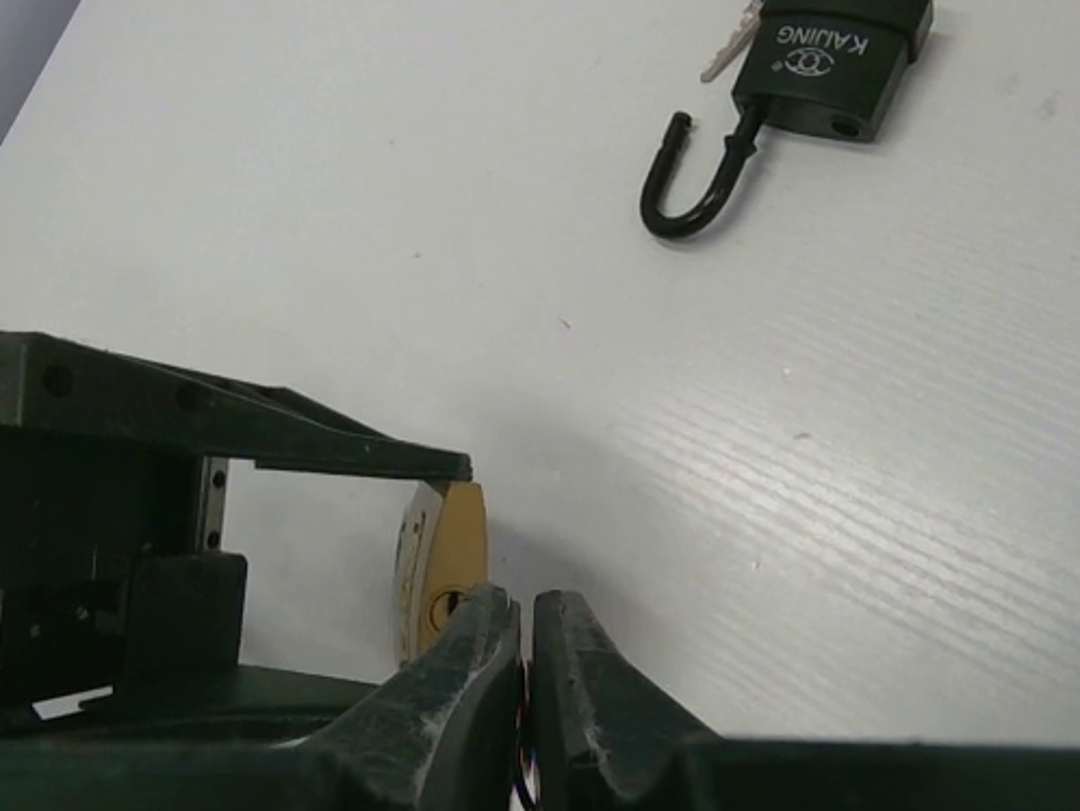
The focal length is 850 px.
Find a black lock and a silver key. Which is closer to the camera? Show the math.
Black lock: pixel (833, 50), depth ~ 28.8 cm
Silver key: pixel (747, 29), depth ~ 33.4 cm
Comparison: 28.8 < 33.4
Closer: black lock
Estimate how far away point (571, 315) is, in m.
0.34
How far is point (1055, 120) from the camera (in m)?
0.28
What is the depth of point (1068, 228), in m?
0.27
